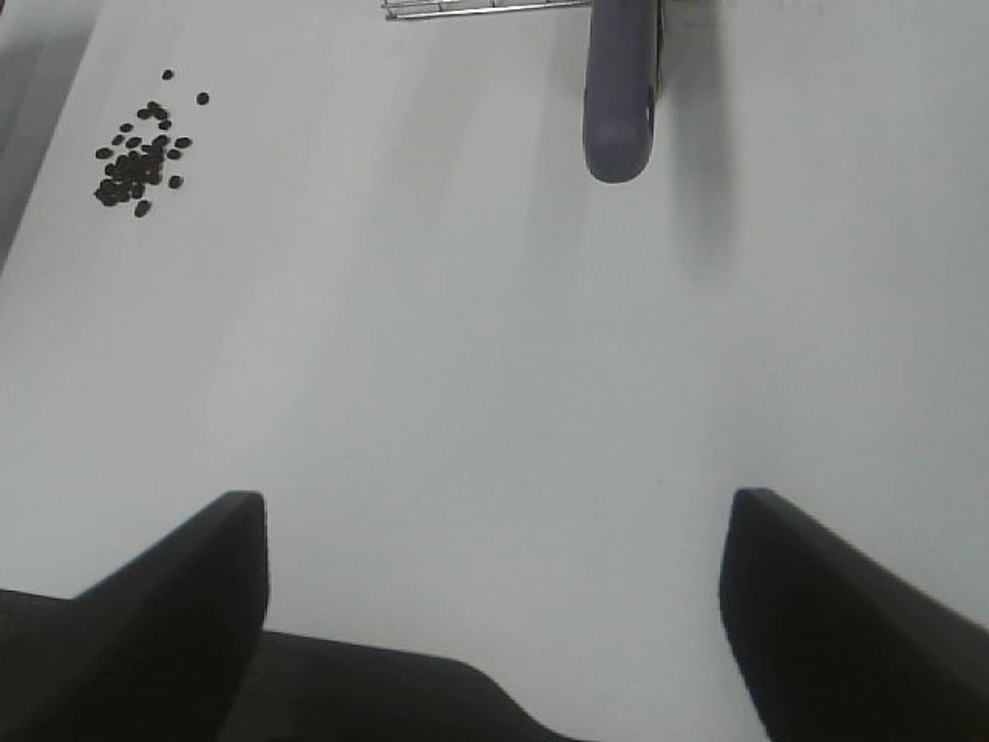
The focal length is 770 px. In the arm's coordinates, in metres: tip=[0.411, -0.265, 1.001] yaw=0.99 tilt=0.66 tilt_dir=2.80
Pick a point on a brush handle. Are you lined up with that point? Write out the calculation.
Brush handle: at (621, 93)
Where the gripper would land if lowered vertically: (584, 557)
Gap right in the picture ≈ 0.027 m
Gap up in the picture ≈ 0.176 m
Picture right, in the arm's axes = (cos(yaw), sin(yaw)) = (cos(0.99), sin(0.99)) = (0.549, 0.836)
Picture up, in the arm's axes = (-sin(yaw), cos(yaw)) = (-0.836, 0.549)
Move = gap right · picture right + gap up · picture up = 0.027 · (0.549, 0.836) + 0.176 · (-0.836, 0.549) = (-0.132, 0.119) m
Goal = tip + move = (0.411, -0.265) + (-0.132, 0.119) = (0.279, -0.146) m
Length of the move = √((-0.132)² + 0.119²) = 0.178 m
Lined up (within 0.02 m)? 0.178 ≥ 0.02, so no
